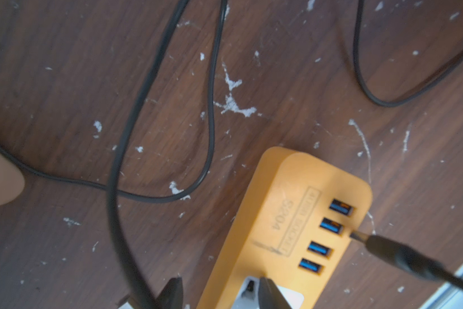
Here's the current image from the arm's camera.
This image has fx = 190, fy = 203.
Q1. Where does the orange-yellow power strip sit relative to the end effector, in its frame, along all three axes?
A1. 4.3cm right, 3.1cm up and 1.3cm forward.

